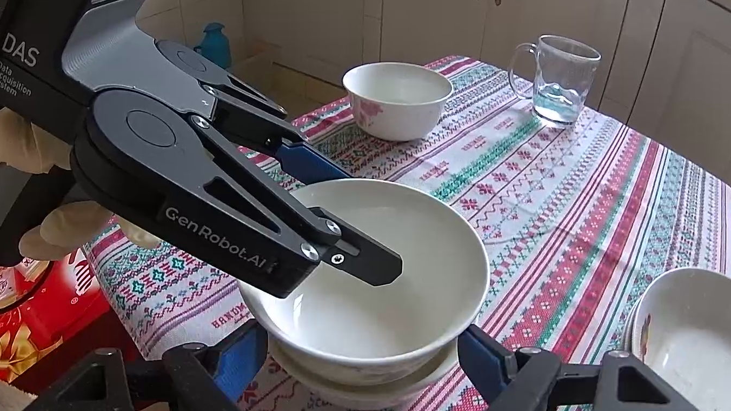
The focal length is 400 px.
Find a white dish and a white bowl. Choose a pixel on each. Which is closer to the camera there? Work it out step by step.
White dish: at (381, 396), depth ≈ 13.7 cm
White bowl: at (399, 108), depth ≈ 34.9 cm
Depths: 13.7 < 34.9
Closer: white dish
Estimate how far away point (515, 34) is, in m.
0.941
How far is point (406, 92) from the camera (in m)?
0.426
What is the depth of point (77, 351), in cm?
35.8
